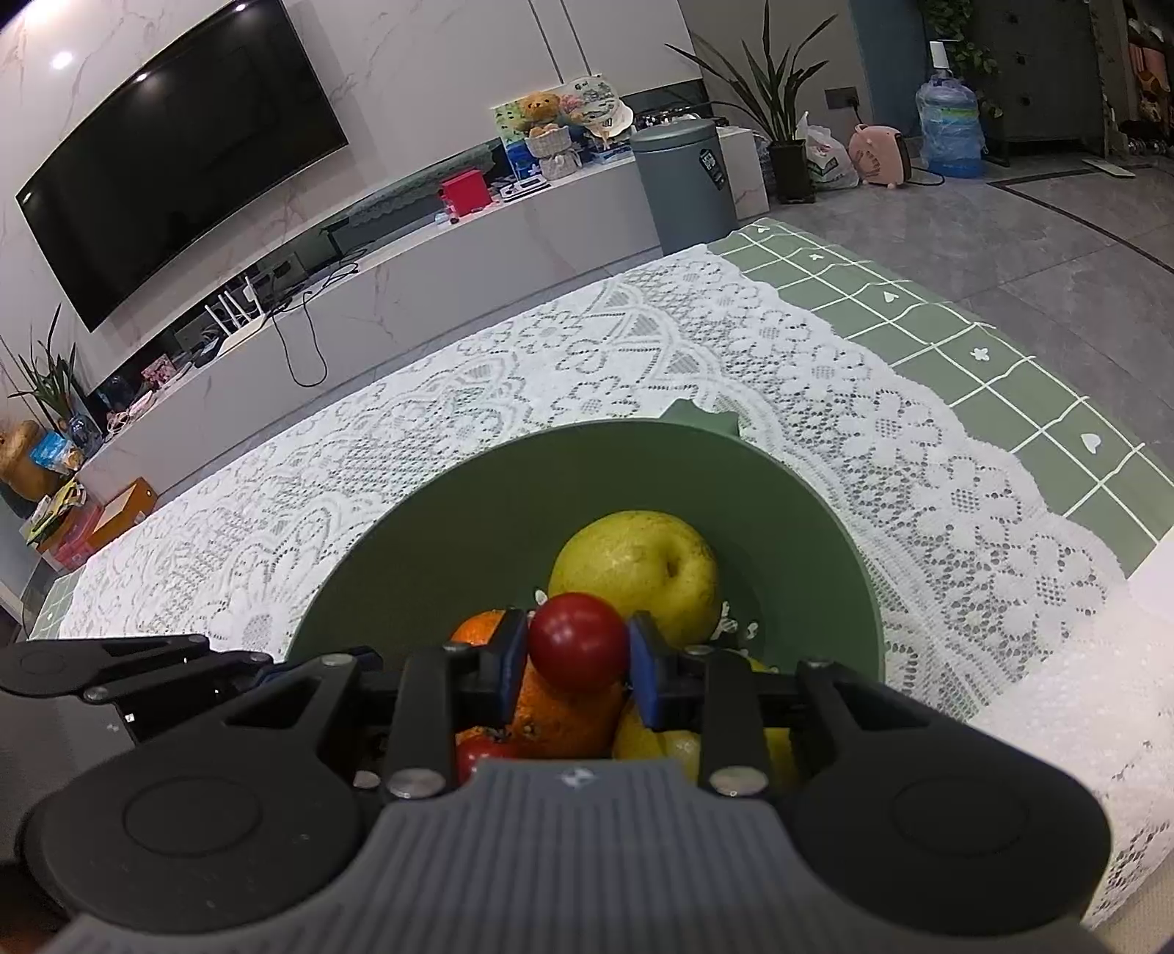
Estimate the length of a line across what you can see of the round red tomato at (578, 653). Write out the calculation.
True span ≈ 2.6 cm
Endpoints: (578, 593), (578, 693)
Span in the image = 693 - 593 = 100 px
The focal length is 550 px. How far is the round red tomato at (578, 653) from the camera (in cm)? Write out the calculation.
Distance = focal length * true span / span in the image = 550 * 2.6 / 100 = 14.3 cm
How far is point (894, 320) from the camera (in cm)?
33.5
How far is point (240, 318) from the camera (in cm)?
160.2
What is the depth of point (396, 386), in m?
0.508
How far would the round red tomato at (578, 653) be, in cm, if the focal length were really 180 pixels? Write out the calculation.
Distance = focal length * true span / span in the image = 180 * 2.6 / 100 = 4.7 cm
